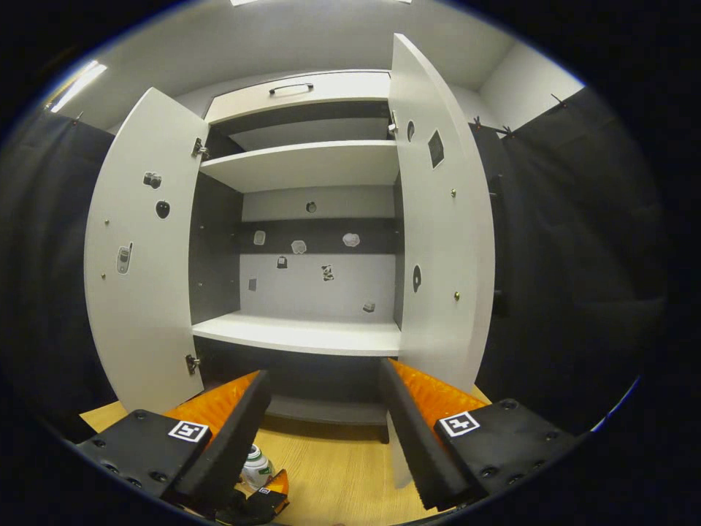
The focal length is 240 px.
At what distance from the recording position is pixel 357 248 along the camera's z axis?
30.37 inches

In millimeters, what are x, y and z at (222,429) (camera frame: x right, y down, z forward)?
(-51, 81, 63)

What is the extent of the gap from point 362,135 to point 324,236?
39.7 centimetres

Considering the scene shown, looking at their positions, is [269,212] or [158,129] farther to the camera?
[269,212]

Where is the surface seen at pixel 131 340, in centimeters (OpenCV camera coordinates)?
(-38.2, 15.6, 25.1)

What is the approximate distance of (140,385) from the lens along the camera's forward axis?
244mm

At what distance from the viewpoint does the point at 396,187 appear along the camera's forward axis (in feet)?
2.166

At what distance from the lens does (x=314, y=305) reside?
77.7 cm

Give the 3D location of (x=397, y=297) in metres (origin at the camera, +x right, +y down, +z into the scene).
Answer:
(0.144, 0.117, 0.685)

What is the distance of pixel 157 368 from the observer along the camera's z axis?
0.306m

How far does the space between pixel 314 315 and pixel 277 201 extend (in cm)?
47.1

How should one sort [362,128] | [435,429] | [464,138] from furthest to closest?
[362,128] → [464,138] → [435,429]

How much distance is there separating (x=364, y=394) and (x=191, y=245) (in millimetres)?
646

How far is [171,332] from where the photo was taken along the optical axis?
0.371 metres

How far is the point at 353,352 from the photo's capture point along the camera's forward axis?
432mm

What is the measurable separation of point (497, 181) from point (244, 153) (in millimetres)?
1019

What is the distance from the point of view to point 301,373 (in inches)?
26.04

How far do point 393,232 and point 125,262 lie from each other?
734mm

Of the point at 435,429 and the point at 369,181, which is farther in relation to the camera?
the point at 369,181

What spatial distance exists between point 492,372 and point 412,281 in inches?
37.63

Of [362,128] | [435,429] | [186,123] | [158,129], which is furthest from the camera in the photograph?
[362,128]

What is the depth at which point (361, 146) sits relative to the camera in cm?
42.1

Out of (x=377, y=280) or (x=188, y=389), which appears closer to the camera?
(x=188, y=389)
